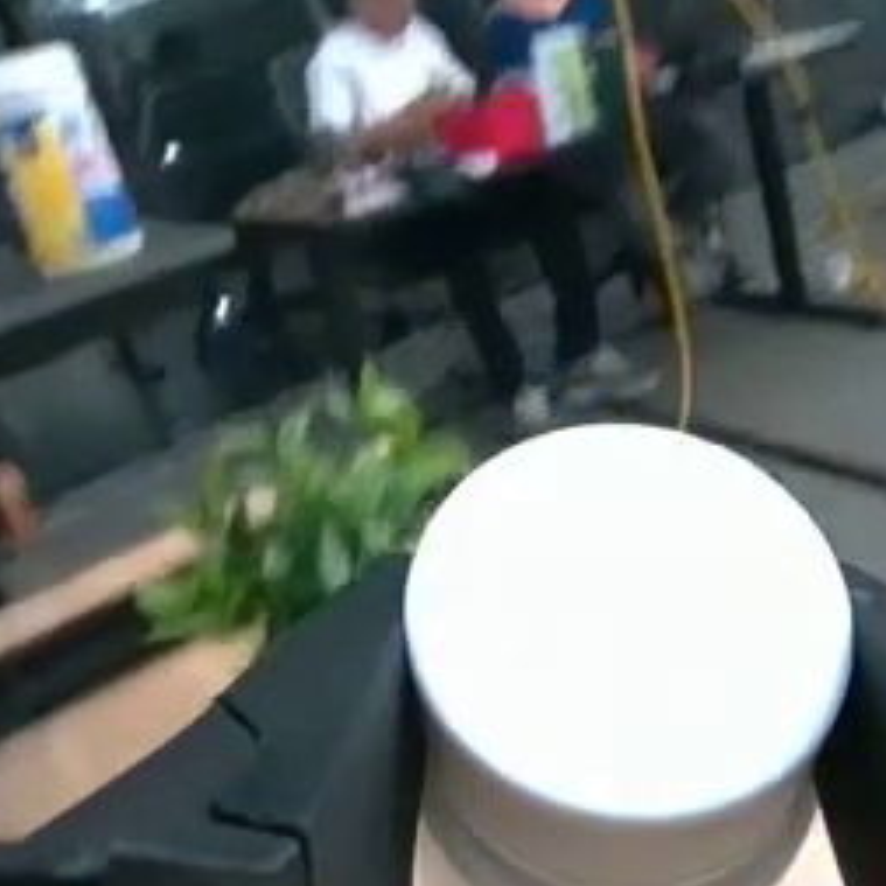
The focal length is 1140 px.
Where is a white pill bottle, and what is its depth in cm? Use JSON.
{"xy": [625, 691], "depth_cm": 7.6}
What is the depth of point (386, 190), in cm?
256.4
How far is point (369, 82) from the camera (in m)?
3.048
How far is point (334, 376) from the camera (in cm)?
363.3
